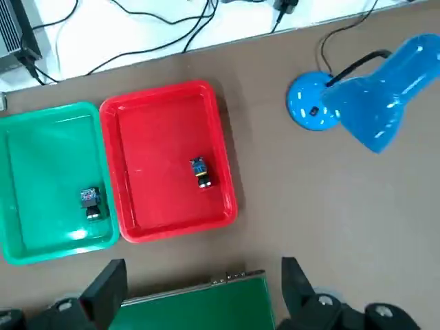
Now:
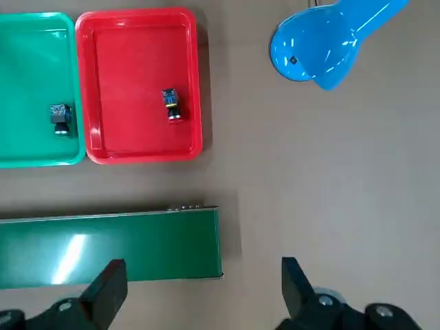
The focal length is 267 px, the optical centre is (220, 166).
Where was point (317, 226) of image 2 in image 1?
[369, 275]
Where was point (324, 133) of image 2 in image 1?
[356, 176]
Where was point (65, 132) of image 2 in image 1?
[97, 215]
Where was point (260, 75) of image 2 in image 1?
[283, 130]
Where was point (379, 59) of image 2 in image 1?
hidden
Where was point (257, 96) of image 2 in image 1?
[283, 151]
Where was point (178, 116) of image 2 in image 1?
[209, 183]
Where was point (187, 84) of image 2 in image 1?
[212, 150]
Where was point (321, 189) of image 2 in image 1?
[364, 234]
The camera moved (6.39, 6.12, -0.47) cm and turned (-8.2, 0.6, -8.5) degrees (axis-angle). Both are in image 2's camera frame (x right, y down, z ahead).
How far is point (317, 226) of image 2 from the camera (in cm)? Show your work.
Match in image 1: (369, 275)
Lens distortion: small
Without the rotation = (369, 275) rotated by (8.2, -0.6, 8.5) degrees = (344, 251)
Disparity in x = 344 − 317 = 27 px
Pixels from centre = 344 − 220 = 124 px
Depth = (focal length × move right − pixels from centre × move ahead) / disparity = (267 × 6.39 − 124 × (-0.47)) / 27 = (1706.13 − (-58.28)) / 27 = 1764.41 / 27 = 65.3 cm
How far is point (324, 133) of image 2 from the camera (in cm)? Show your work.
Match in image 1: (356, 176)
Lens distortion: small
Without the rotation = (356, 176) rotated by (8.2, -0.6, 8.5) degrees = (352, 158)
Disparity in x = 352 − 324 = 28 px
Pixels from centre = 352 − 220 = 132 px
Depth = (focal length × move right − pixels from centre × move ahead) / disparity = (267 × 6.39 − 132 × (-0.47)) / 28 = (1706.13 − (-62.04)) / 28 = 1768.17 / 28 = 63.1 cm
